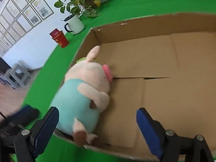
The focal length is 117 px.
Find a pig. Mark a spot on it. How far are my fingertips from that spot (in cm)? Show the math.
Where the fingertips would meet: pixel (97, 107), depth ~ 12.9 cm
Pig: pixel (80, 97), depth ~ 19.7 cm
Forward = object depth - fingertip depth = 19.7 - 12.9 = 6.8 cm
Right of the fingertips ~ -2.8 cm
Down from the fingertips ~ 0.2 cm
Straight-line distance = sqrt(forward**2 + right**2 + down**2) = sqrt(6.8**2 + (-2.8)**2 + 0.2**2) = 7.4 cm
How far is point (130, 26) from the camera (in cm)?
33.5
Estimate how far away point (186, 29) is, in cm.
25.6
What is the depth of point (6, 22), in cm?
129.1
